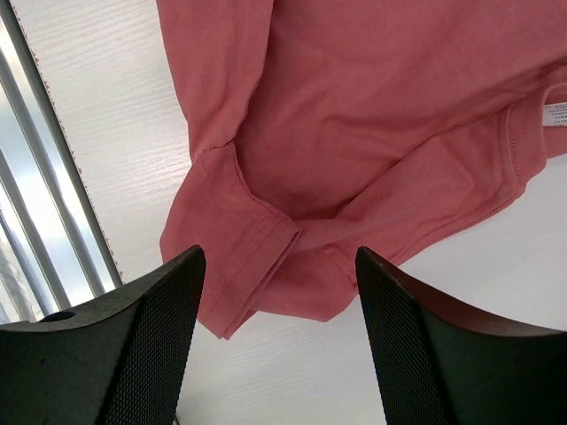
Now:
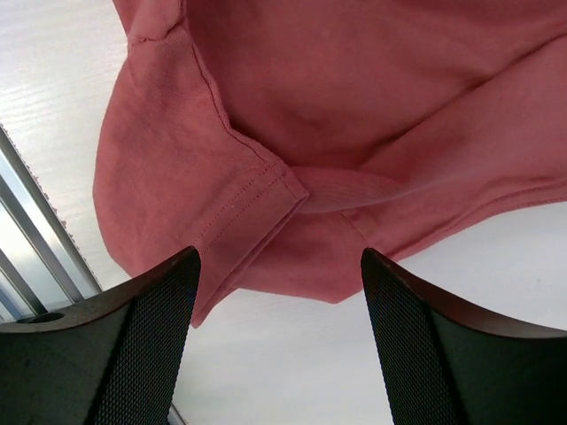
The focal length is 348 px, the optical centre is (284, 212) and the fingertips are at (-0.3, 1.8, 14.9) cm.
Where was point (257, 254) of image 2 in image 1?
[270, 278]
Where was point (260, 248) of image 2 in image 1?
[271, 272]
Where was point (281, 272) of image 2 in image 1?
[286, 295]
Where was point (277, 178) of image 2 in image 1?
[281, 220]
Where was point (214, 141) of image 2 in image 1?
[241, 204]
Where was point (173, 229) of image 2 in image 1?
[215, 262]
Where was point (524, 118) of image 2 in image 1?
[423, 179]
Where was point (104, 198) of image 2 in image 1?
[170, 243]
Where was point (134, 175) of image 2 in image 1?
[191, 227]
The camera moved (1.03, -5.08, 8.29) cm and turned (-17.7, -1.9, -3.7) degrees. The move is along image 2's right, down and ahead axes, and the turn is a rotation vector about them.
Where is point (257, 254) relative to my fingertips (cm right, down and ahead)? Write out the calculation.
Match in image 1: (270, 278)
Lens distortion: small
Without the rotation = (270, 278) rotated by (17.7, 1.9, 3.7) degrees = (281, 169)
Shift in y = 169 − 254 = -85 px
Pixels from centre = 169 − 212 = -43 px
Depth = (focal length × move down − pixels from centre × move ahead) ÷ shift = (348 × (-5.08) − (-43) × 8.29) ÷ (-85) = (-1767.84 − (-356.47)) ÷ (-85) = -1411.37 ÷ (-85) = 16.6 cm
Right of the camera = (x − centre x) × depth ÷ focal length = (257 − 284) × 16.6 ÷ 348 = -1.3 cm
Down from the camera = (y − centre y) × depth ÷ focal length = (254 − 212) × 16.6 ÷ 348 = 2.0 cm
Offset = (right, down, depth) − fingertips = (-1.3, 2.0, 16.6) − (-0.3, 1.8, 14.9) = (-1.0, 0.2, 1.7) cm
Between the fingers? maybe
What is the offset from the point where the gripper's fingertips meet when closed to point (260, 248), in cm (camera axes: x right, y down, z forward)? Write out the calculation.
Match in image 1: (271, 272)
Lens distortion: small
Without the rotation = (271, 272) rotated by (17.7, 1.9, 3.7) degrees = (282, 163)
Shift in y = 163 − 248 = -85 px
Pixels from centre = 163 − 212 = -49 px
Depth = (focal length × move down − pixels from centre × move ahead) ÷ shift = (348 × (-5.08) − (-49) × 8.29) ÷ (-85) = (-1767.84 − (-406.21)) ÷ (-85) = -1361.63 ÷ (-85) = 16.0 cm
Right of the camera = (x − centre x) × depth ÷ focal length = (260 − 284) × 16.0 ÷ 348 = -1.1 cm
Down from the camera = (y − centre y) × depth ÷ focal length = (248 − 212) × 16.0 ÷ 348 = 1.7 cm
Offset = (right, down, depth) − fingertips = (-1.1, 1.7, 16.0) − (-0.3, 1.8, 14.9) = (-0.8, -0.1, 1.1) cm
Between the fingers? maybe
